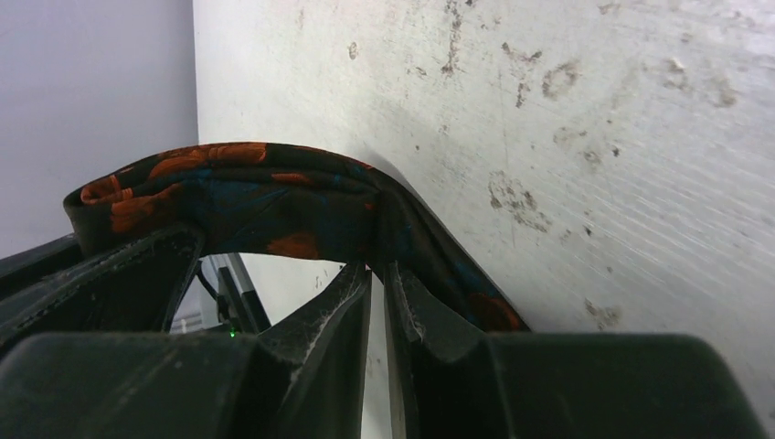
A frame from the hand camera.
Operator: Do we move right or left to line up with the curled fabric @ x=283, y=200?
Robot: left
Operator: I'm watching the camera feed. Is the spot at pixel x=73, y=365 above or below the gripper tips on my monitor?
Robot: below
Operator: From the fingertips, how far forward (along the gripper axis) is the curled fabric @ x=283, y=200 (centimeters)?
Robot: 1.4
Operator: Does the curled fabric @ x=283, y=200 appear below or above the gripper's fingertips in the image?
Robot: above
